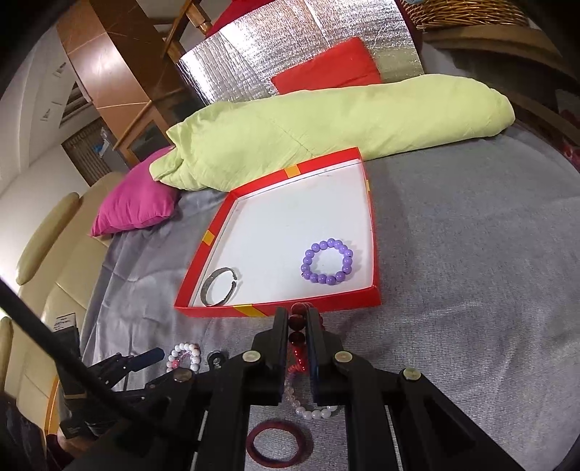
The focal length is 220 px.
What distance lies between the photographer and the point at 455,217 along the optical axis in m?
0.20

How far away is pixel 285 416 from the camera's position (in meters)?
0.15

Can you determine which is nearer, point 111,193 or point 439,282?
point 439,282

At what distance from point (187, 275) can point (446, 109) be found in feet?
1.60

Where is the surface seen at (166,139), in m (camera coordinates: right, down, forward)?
(-0.595, -0.541, 0.811)

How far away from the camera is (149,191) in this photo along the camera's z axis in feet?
1.79

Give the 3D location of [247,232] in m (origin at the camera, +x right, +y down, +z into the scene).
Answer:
(-0.073, -0.036, 0.346)

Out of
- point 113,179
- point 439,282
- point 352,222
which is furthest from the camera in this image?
point 113,179

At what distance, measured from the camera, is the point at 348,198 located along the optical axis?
0.940ft

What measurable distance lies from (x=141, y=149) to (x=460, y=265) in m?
1.30

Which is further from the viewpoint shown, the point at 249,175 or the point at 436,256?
the point at 249,175

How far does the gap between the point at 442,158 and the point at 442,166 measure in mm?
27

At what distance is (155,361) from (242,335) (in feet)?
0.46

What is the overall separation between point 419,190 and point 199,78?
109.0 cm

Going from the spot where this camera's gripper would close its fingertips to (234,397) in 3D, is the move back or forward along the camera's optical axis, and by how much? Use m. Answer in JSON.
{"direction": "back", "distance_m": 0.075}

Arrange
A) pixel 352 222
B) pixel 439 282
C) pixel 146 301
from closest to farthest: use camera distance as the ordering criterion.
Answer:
pixel 439 282 < pixel 352 222 < pixel 146 301

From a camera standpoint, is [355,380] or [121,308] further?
[121,308]

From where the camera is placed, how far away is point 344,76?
1.971 ft

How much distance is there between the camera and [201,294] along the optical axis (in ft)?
0.96

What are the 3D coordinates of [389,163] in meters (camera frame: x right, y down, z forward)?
(0.151, -0.145, 0.308)

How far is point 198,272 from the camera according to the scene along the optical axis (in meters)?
0.33

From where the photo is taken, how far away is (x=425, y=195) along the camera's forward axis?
9.28 inches

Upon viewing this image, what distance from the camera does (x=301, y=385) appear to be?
0.16 metres

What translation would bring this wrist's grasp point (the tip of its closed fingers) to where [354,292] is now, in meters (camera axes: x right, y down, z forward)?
(0.045, -0.008, 0.037)

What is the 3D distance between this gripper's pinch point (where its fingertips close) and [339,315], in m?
0.07

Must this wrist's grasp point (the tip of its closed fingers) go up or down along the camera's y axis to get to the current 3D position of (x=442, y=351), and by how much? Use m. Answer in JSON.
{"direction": "down", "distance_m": 0.035}

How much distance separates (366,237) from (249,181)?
313 mm
